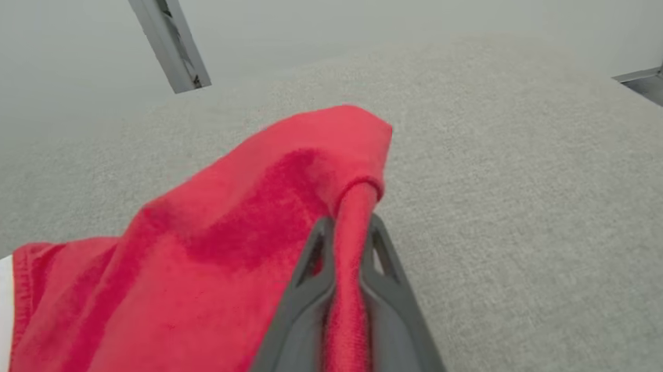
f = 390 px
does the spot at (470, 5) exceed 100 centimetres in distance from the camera No
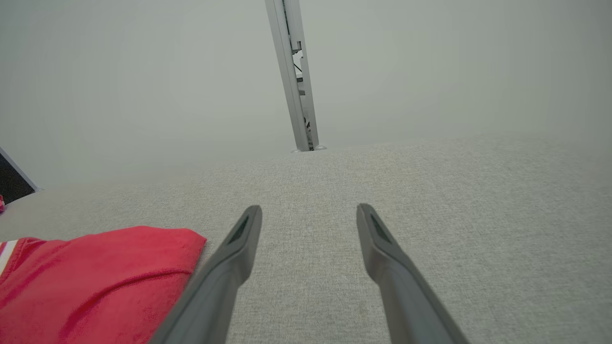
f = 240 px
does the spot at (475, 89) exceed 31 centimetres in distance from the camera Yes
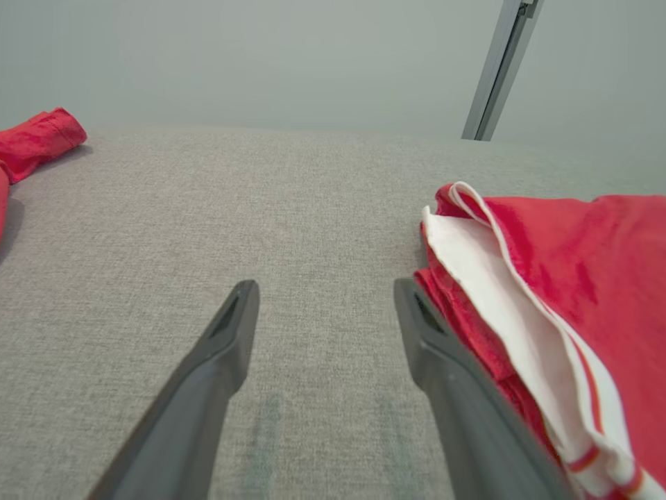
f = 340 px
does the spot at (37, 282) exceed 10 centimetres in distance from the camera Yes
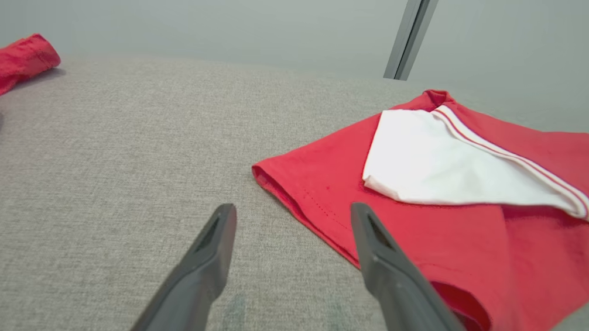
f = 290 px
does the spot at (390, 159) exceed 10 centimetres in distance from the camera Yes
